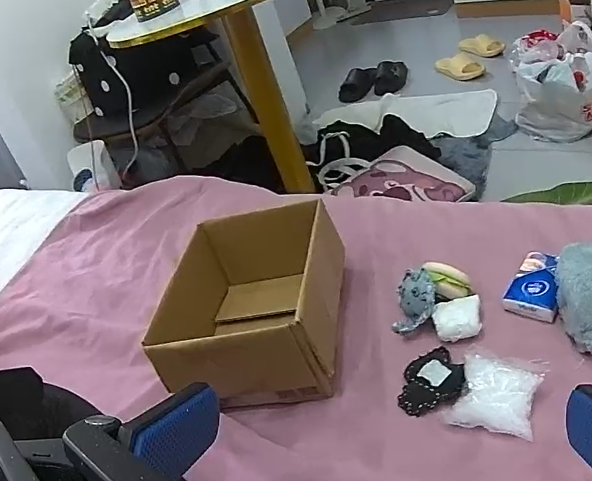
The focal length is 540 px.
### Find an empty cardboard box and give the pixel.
(252, 308)

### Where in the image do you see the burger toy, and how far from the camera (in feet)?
(450, 280), 1.6 feet

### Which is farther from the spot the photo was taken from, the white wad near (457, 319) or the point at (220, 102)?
The point at (220, 102).

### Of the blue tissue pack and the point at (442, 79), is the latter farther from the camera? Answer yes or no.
Yes.

